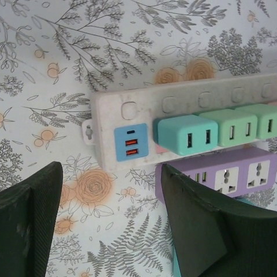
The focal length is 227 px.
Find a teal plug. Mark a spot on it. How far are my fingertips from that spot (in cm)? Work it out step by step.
Where the fingertips would meet: pixel (111, 167), depth ≈ 14.9 cm
Teal plug: pixel (180, 133), depth ≈ 18.0 cm
Forward = object depth − fingertip depth = 18.0 − 14.9 = 3.1 cm
Right of the fingertips ≈ 5.6 cm
Down from the fingertips ≈ -2.3 cm
Straight-line distance = √(forward² + right² + down²) = √(3.1² + 5.6² + (-2.3)²) = 6.8 cm
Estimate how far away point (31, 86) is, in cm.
21.0
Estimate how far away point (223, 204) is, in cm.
7.8
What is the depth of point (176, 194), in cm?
10.9
